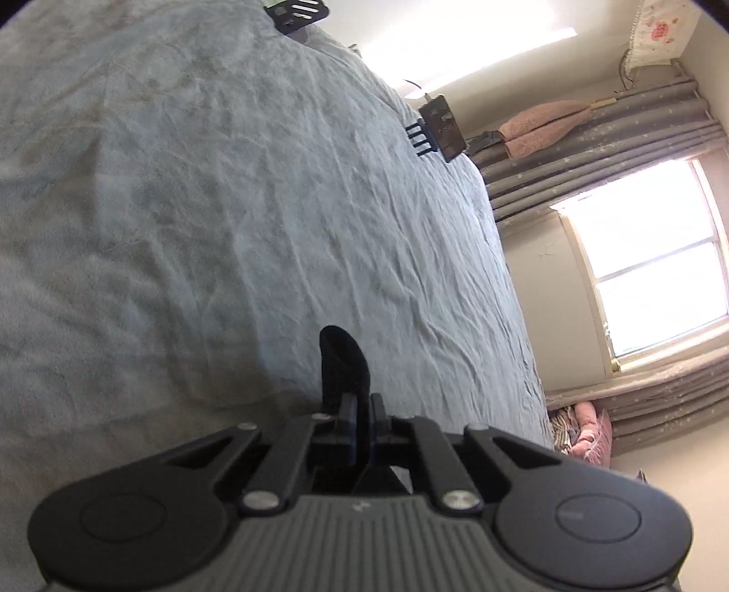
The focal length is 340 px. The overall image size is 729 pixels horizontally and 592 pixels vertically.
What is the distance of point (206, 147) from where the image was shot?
0.660 feet

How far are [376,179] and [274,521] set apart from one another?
438mm

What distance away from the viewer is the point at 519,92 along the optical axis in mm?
1703

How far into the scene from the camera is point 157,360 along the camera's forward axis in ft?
0.464

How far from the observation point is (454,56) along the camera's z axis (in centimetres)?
136.2

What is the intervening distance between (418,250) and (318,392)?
31.3cm

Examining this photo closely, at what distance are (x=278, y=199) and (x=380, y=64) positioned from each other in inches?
64.96

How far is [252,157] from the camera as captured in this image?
0.787 feet

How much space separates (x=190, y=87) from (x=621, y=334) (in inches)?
113.76

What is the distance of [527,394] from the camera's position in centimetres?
101.0

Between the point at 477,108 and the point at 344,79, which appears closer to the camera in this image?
the point at 344,79

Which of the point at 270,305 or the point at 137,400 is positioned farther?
the point at 270,305

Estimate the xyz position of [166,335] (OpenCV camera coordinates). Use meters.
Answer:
(-0.096, 0.007, 0.149)

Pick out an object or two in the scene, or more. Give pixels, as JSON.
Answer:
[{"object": "black garment", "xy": [341, 360]}, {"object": "bright window", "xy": [651, 255]}]

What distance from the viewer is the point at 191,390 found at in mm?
152

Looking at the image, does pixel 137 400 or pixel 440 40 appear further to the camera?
pixel 440 40

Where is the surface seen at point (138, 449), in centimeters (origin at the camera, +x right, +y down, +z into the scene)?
(-9.6, 5.6, 11.8)

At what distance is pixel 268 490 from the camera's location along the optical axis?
64 mm
